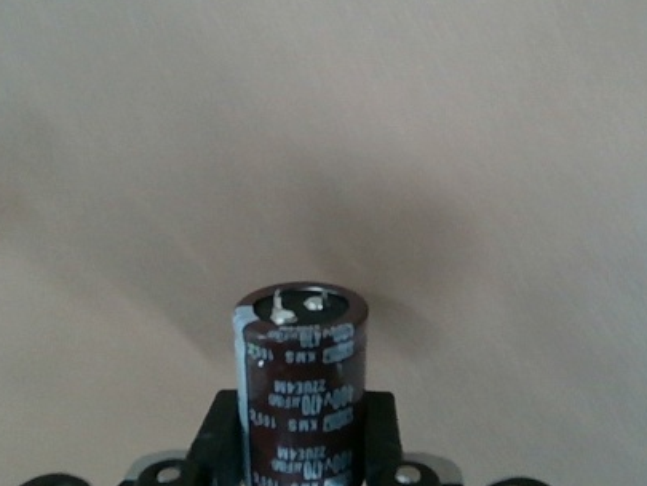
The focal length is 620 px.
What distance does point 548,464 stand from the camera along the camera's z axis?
0.180 meters

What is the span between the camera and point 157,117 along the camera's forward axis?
0.176 m

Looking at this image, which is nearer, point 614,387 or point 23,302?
point 614,387

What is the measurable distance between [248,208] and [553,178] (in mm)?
83

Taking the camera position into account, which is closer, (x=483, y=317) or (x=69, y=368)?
(x=483, y=317)

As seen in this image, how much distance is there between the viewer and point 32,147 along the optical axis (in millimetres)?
187

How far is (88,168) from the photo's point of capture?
0.607ft

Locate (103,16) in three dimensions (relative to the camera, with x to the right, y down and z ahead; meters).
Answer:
(-0.061, -0.063, 0.170)

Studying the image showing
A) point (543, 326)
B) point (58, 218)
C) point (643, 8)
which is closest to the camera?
point (643, 8)

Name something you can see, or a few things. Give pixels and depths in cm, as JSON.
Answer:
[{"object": "electrolytic capacitor", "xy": [297, 403], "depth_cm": 13.3}]

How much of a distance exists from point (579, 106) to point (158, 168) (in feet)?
0.380

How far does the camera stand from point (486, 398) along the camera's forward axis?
178mm

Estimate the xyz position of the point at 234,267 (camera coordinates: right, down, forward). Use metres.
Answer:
(-0.026, 0.007, 0.184)

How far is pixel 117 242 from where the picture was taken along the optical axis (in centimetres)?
19.0

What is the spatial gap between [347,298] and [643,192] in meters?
0.079

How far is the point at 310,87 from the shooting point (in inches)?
6.44

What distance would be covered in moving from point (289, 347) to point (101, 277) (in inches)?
3.55

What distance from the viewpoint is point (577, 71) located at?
0.148m
